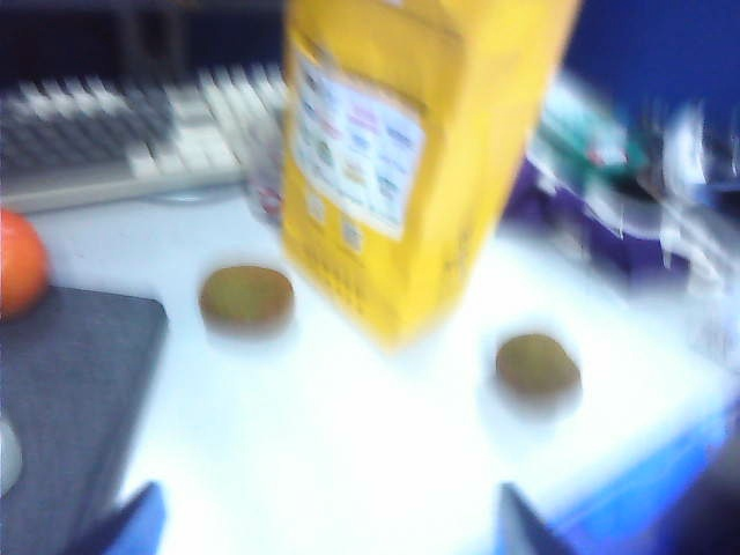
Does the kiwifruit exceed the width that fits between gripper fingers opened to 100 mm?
no
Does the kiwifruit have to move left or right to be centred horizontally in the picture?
left
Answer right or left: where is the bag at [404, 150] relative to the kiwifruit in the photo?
left
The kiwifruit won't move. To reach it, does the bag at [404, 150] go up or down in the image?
down
